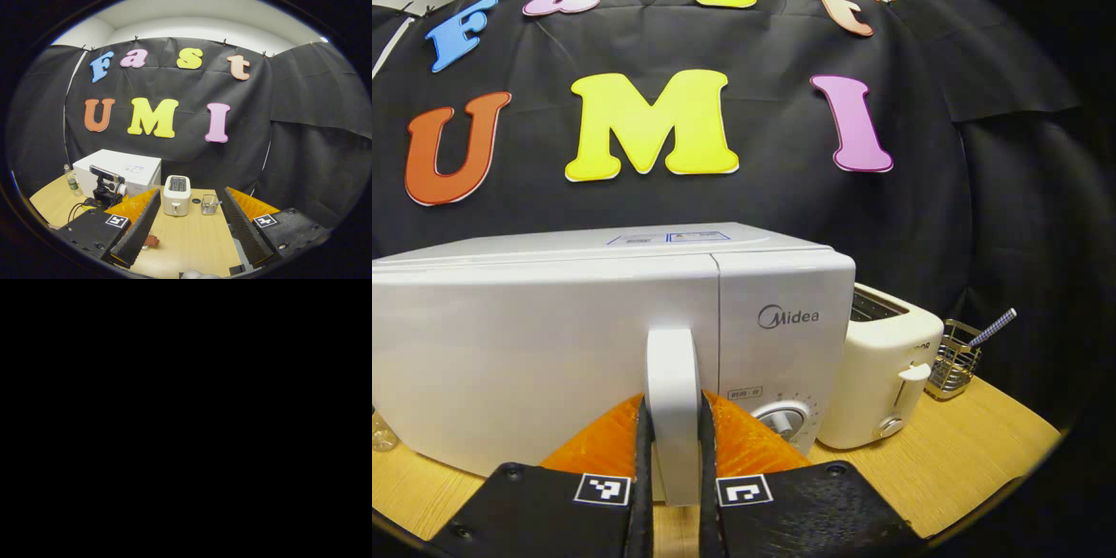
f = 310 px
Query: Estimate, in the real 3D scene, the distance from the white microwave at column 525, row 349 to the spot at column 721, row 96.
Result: Approx. 67.8cm.
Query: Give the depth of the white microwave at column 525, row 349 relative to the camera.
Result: Approx. 12.4cm.
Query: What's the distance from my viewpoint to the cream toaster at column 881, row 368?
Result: Approx. 23.0cm.
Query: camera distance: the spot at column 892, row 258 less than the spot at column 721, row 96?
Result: No.
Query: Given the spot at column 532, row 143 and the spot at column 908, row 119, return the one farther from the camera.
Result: The spot at column 908, row 119.
